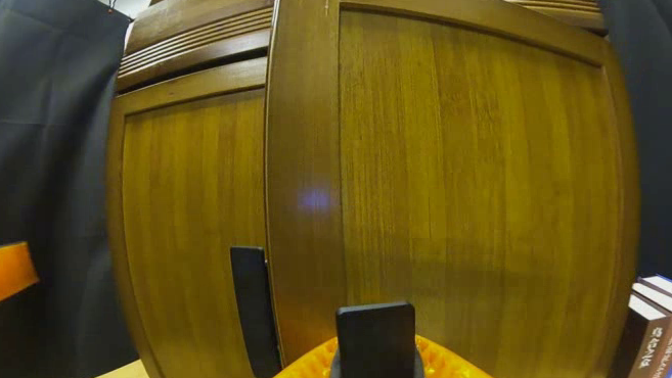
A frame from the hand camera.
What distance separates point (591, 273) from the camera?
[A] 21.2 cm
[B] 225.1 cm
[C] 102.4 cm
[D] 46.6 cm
[A] 21.2 cm
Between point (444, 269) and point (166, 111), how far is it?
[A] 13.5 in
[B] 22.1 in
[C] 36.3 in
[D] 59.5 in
[A] 13.5 in
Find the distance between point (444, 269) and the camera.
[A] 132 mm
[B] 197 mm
[B] 197 mm
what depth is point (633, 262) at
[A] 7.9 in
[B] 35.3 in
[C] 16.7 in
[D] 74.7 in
[A] 7.9 in
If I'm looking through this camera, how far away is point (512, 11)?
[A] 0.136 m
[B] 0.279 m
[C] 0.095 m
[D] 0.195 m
[D] 0.195 m
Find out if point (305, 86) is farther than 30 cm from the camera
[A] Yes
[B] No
[B] No
